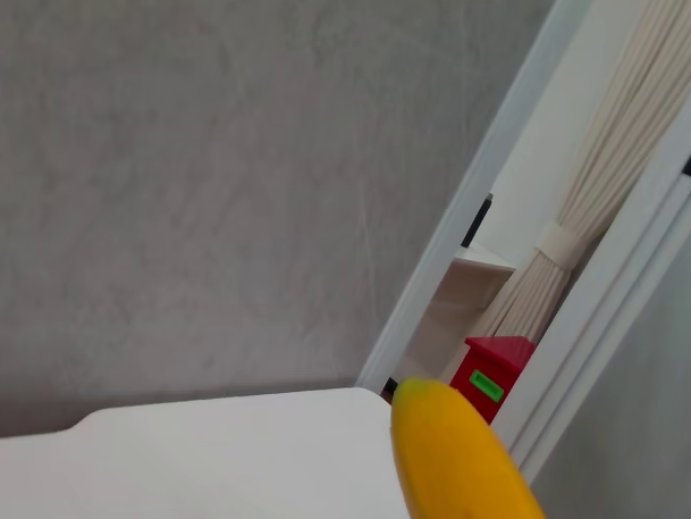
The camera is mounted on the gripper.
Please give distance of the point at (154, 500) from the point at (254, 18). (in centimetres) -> About 35.3 cm.
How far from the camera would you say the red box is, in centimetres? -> About 168.9 cm.
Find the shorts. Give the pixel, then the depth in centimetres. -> No shorts visible.
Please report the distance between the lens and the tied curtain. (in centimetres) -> About 201.9 cm.
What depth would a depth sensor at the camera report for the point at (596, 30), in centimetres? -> About 202.2 cm.
